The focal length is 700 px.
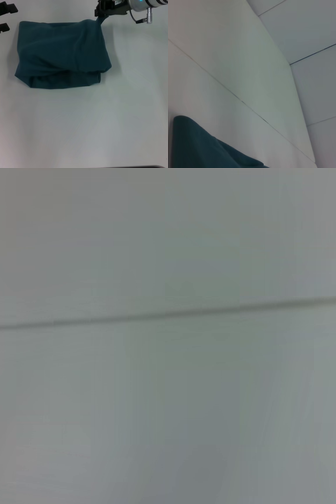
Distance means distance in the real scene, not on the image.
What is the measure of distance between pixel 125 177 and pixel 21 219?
0.086 metres

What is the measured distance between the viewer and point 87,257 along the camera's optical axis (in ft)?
1.498

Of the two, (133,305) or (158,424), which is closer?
(158,424)

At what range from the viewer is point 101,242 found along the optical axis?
45.9cm

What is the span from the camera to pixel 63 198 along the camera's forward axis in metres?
0.507

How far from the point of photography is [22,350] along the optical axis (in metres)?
0.436

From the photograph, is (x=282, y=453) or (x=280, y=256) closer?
(x=282, y=453)

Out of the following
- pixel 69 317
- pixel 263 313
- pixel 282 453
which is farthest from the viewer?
pixel 69 317

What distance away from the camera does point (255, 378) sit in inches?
13.51

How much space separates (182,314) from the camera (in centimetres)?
39.0

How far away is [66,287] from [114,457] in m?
0.138

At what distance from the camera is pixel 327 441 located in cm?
30.7

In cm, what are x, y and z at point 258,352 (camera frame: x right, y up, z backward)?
(4.5, -0.8, -35.2)

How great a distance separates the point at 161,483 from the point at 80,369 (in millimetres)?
98

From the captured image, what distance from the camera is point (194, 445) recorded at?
338 mm

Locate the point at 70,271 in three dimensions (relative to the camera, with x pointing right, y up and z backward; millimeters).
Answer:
(-63, 42, -458)

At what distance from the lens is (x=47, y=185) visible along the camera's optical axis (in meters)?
0.527

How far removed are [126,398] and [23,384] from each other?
0.077 metres

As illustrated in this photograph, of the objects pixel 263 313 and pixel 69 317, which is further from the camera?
pixel 69 317

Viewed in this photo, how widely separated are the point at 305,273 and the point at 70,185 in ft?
0.712

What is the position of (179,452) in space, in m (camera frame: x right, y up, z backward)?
(0.006, -0.056, -0.339)

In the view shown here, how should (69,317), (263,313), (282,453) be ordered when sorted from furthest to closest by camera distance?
(69,317)
(263,313)
(282,453)

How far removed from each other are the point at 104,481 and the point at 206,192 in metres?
0.192
